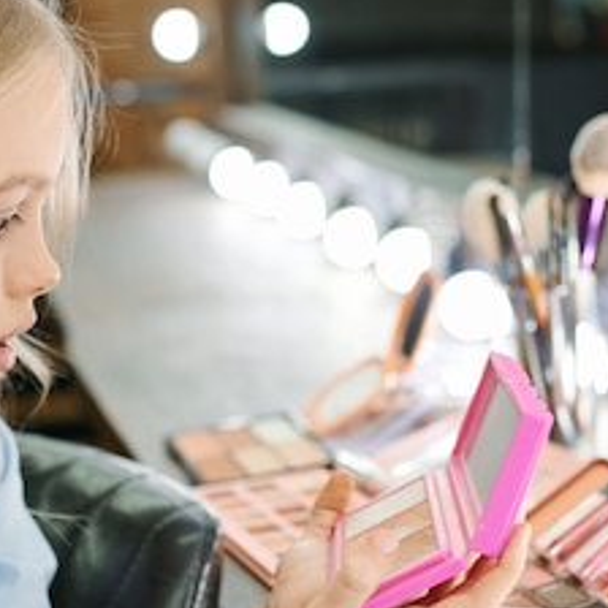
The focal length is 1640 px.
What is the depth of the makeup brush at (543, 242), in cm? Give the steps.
Opposite edges: (546, 187), (546, 287)
Actual size across the view ≈ 8.3 cm
Apparent size = 287 - 187 = 100 px
Distance from the camera = focal length · actual size / apparent size = 1640 · 8.3 / 100 = 136.1 cm
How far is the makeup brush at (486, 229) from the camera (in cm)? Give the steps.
Opposite edges: (503, 182), (477, 261)
Actual size across the view ≈ 7.3 cm
Apparent size = √((503 - 477)² + (261 - 182)²) = 83 px
Distance from the camera = focal length · actual size / apparent size = 1640 · 7.3 / 83 = 144.2 cm
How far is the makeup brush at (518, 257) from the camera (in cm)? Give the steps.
Opposite edges: (492, 191), (541, 329)
Actual size across the view ≈ 12.2 cm
Apparent size = √((541 - 492)² + (329 - 191)²) = 146 px
Distance from the camera = focal length · actual size / apparent size = 1640 · 12.2 / 146 = 137.0 cm
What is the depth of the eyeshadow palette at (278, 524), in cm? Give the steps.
Opposite edges: (341, 471), (261, 583)
Actual size across the view ≈ 11.5 cm
Apparent size = √((341 - 261)² + (583 - 471)²) = 138 px
Distance from the camera = focal length · actual size / apparent size = 1640 · 11.5 / 138 = 136.7 cm
